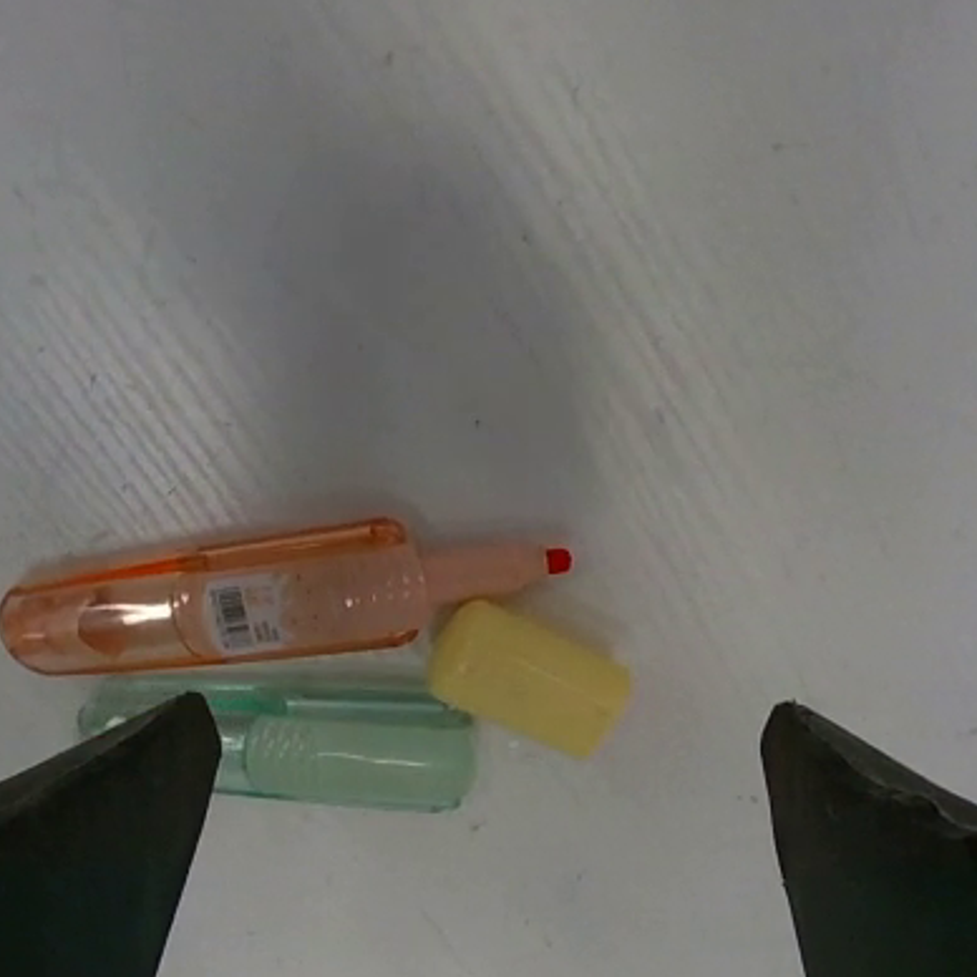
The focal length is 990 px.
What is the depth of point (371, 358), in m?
0.193
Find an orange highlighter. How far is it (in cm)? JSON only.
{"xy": [353, 587], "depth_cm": 19.8}
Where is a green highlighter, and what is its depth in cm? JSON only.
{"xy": [313, 744], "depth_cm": 21.2}
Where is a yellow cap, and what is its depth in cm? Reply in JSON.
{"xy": [504, 668], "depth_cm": 20.5}
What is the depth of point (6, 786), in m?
0.102
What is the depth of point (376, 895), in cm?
24.2
